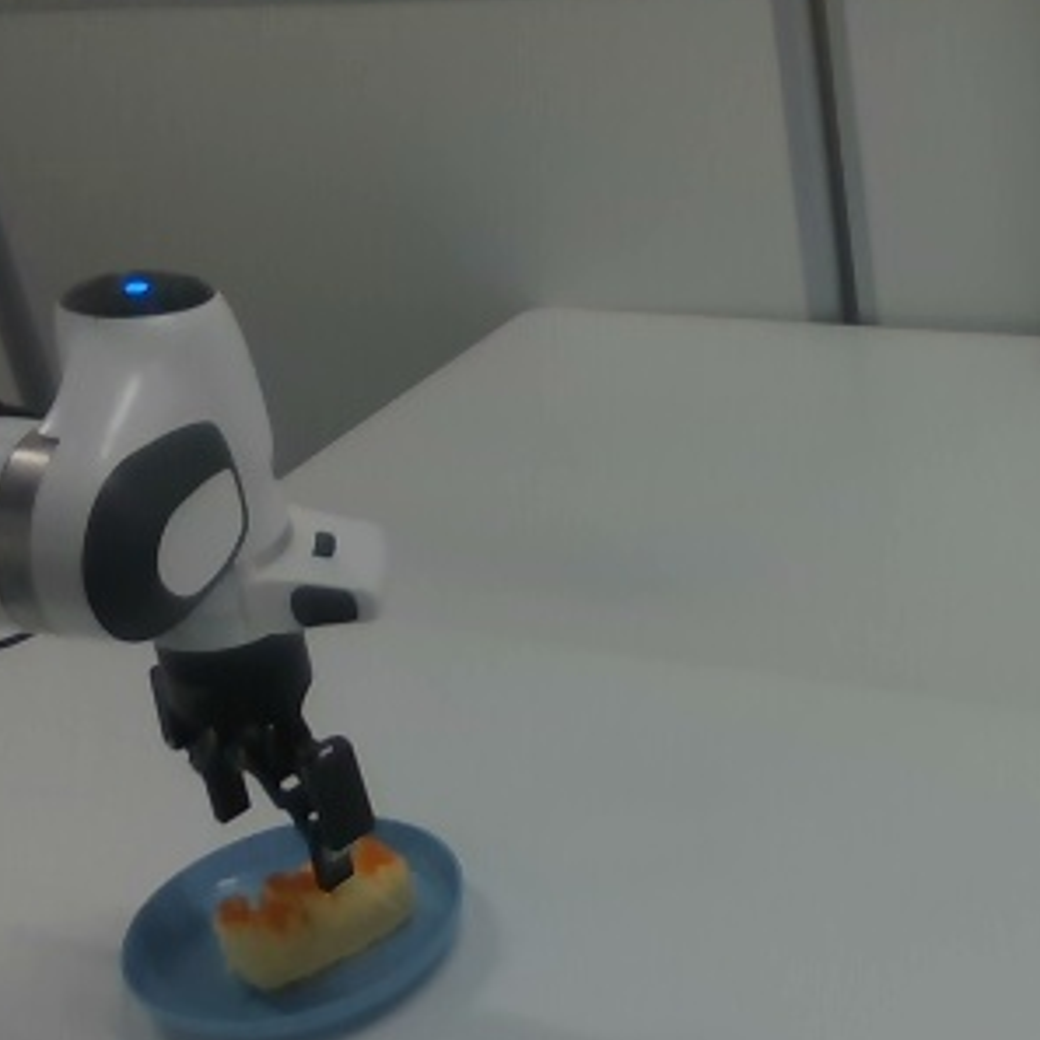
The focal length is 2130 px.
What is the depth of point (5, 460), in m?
0.94
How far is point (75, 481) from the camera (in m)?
0.93
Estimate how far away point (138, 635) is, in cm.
96.4
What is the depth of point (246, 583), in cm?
104.9
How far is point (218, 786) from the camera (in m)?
1.21
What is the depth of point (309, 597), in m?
1.06
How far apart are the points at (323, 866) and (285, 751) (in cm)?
7.9
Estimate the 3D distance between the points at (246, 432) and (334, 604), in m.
0.10
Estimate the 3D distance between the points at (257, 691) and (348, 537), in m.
0.09
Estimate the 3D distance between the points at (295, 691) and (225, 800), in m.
0.14
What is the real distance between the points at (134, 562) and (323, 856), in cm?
27.0
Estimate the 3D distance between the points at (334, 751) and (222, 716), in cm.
6.0
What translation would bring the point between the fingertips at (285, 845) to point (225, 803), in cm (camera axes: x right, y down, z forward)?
-3.7, -2.4, 1.2
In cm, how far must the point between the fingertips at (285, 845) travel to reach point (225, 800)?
4.6
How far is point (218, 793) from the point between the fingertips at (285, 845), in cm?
4.9
